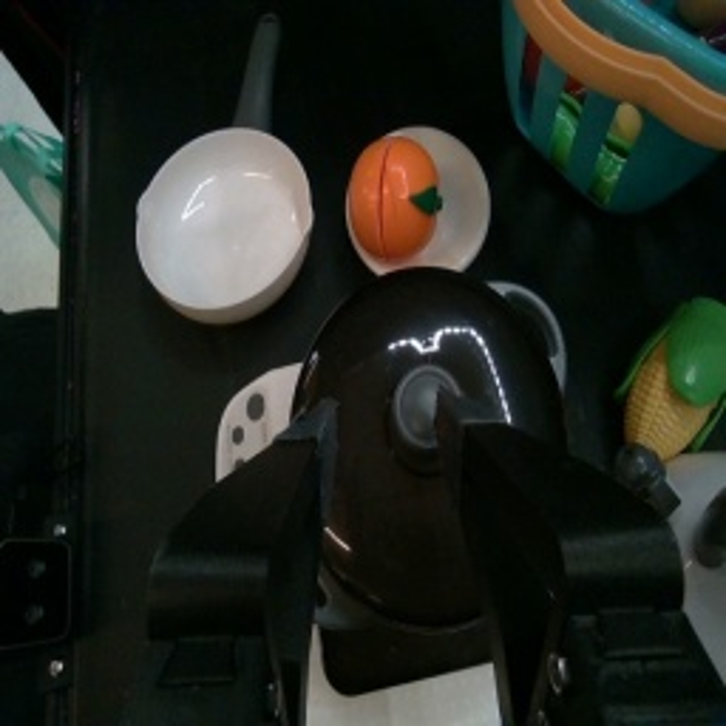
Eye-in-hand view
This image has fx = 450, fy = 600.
- range to the bowl at pixel (225, 222) (centimeters): 33
- measured distance the bowl at pixel (225, 222) to the spot at (353, 673) (centimeters): 24
- range to the plate at pixel (463, 216) (centimeters): 31
- camera range to the spot at (307, 242) (centimeters): 30
- sensor-to-spot at (137, 568) distance (centimeters): 27
- straight-line distance the plate at pixel (463, 216) to the spot at (191, 92) (centimeters): 25
- sensor-to-spot at (191, 92) distance (centimeters): 39
- the spot at (353, 673) depth from viewpoint (centimeters): 23
